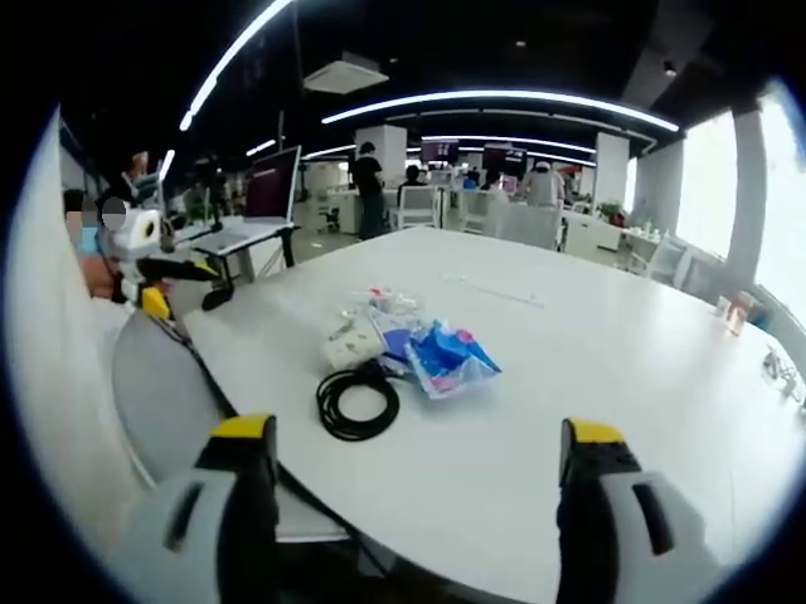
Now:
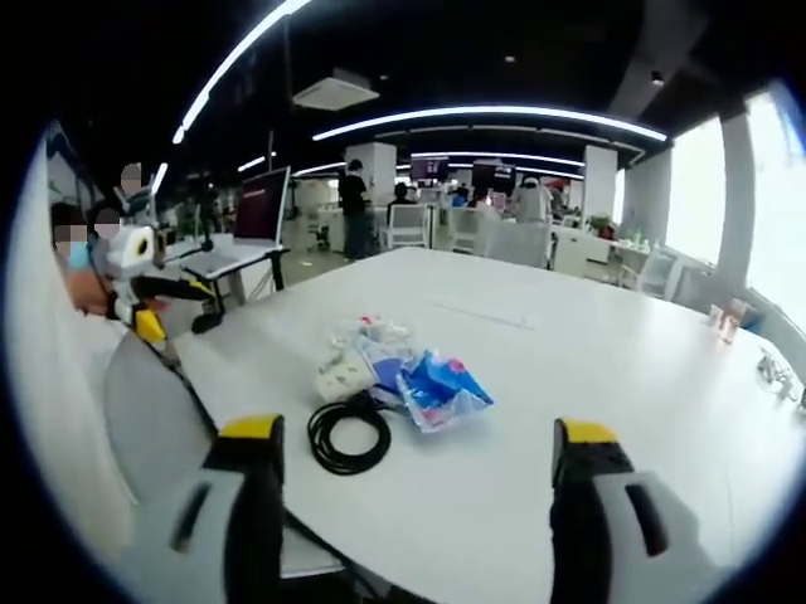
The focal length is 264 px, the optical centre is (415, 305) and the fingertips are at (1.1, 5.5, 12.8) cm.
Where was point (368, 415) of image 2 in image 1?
[376, 383]
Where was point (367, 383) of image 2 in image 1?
[376, 351]
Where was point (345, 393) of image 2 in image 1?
[355, 360]
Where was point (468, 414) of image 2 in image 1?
[475, 380]
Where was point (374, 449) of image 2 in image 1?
[382, 415]
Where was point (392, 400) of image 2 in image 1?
[400, 368]
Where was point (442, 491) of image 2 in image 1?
[449, 458]
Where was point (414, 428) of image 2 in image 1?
[422, 394]
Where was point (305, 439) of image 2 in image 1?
[314, 406]
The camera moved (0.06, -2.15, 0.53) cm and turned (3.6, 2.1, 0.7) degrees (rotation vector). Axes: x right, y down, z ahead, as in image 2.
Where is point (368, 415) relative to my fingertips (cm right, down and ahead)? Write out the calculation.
Same point in image 1: (376, 383)
Lens distortion: too large to triangulate
Depth ≈ 33.7 cm
Right of the camera ≈ -6.5 cm
Down from the camera ≈ 15.2 cm
From the fingertips = (right, down, depth) − fingertips = (-6.5, 15.2, 33.7) − (1.1, 5.5, 12.8) = (-7.6, 9.7, 20.9) cm
Between the fingers? no
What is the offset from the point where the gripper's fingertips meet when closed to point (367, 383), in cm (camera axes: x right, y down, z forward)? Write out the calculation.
Same point in image 1: (376, 351)
Lens distortion: too large to triangulate
Depth ≈ 35.4 cm
Right of the camera ≈ -6.7 cm
Down from the camera ≈ 10.8 cm
From the fingertips = (right, down, depth) − fingertips = (-6.7, 10.8, 35.4) − (1.1, 5.5, 12.8) = (-7.8, 5.3, 22.6) cm
Between the fingers? no
